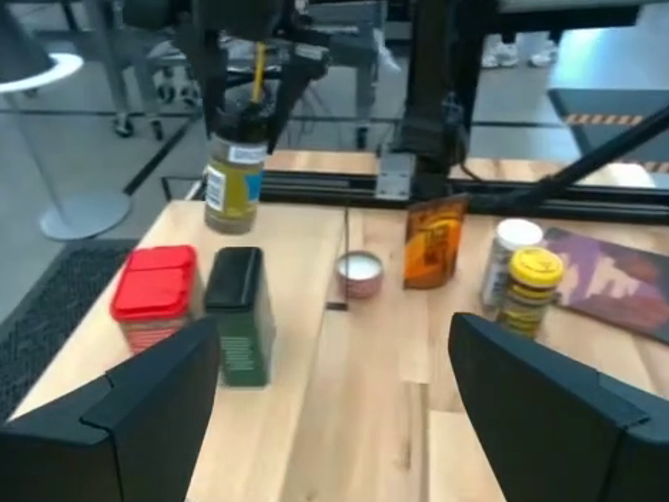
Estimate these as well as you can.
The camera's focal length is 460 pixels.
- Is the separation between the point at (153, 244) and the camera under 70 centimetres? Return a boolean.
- true
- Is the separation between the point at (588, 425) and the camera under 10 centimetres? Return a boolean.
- true
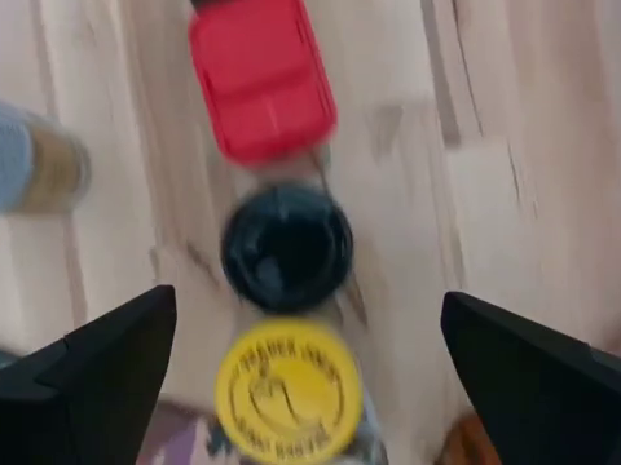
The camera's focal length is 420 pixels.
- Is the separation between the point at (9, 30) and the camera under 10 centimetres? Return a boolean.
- false
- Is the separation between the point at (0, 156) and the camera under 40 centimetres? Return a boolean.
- true
